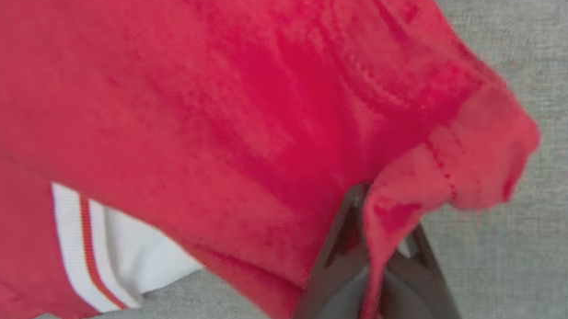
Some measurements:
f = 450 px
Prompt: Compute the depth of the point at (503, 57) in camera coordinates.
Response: 0.120 m

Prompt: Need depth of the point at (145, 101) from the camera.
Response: 0.143 m

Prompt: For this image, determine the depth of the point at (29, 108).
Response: 0.153 m

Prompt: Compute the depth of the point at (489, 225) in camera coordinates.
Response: 0.135 m

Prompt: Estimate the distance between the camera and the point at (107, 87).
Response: 0.145 m

